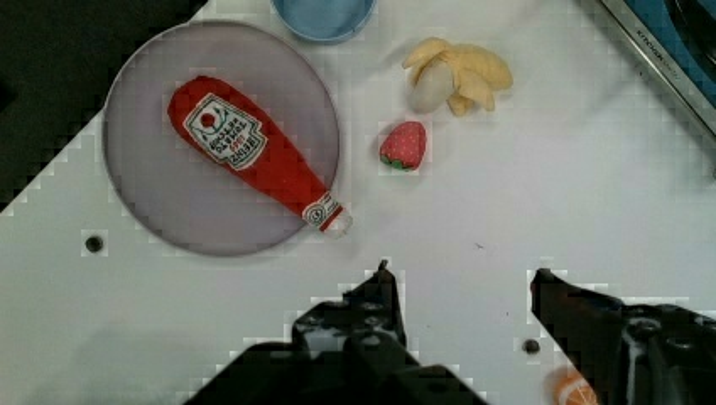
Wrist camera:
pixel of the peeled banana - [460, 76]
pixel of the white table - [471, 194]
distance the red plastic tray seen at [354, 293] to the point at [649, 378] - Can't see any red plastic tray
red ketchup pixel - [245, 147]
